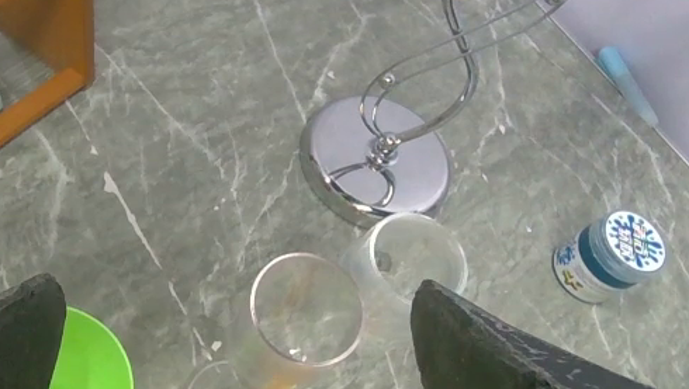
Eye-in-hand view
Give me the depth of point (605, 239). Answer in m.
0.553
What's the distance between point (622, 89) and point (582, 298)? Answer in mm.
324
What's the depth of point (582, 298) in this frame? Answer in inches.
23.5
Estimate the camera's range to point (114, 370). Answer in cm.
27.5
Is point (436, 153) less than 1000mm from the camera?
yes
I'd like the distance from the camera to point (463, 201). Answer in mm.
612
